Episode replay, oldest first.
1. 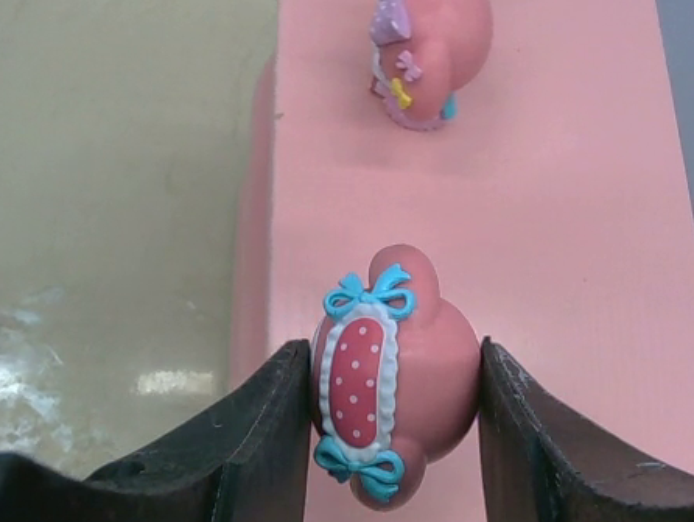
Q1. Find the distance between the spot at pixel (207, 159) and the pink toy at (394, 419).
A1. 20.3 inches

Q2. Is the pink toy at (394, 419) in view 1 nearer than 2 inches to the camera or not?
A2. No

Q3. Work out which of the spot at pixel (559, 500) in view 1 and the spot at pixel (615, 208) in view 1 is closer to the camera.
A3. The spot at pixel (559, 500) in view 1

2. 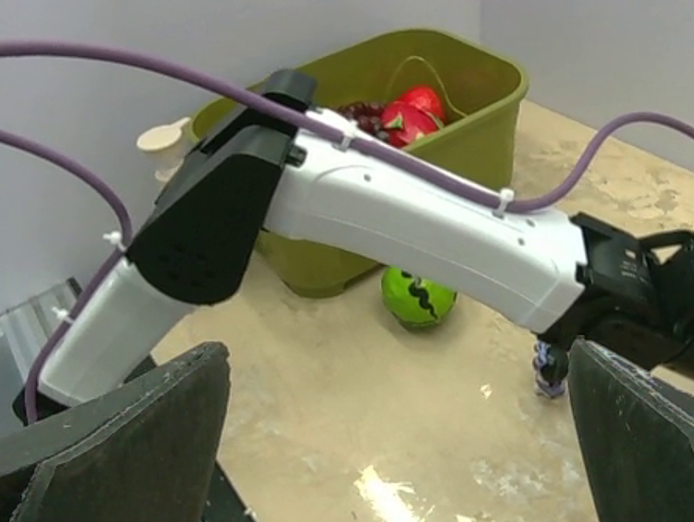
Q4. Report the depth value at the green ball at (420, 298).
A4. 24.7 inches

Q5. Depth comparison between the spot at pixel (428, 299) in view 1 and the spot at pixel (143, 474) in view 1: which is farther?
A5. The spot at pixel (428, 299) in view 1

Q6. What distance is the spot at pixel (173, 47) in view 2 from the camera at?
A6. 30.3 inches

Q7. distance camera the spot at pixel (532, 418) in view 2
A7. 22.4 inches

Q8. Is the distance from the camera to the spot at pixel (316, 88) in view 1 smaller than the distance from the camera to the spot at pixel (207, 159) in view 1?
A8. Yes

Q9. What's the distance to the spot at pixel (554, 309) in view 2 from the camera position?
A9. 13.7 inches

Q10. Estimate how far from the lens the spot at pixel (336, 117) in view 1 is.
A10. 9.2 inches

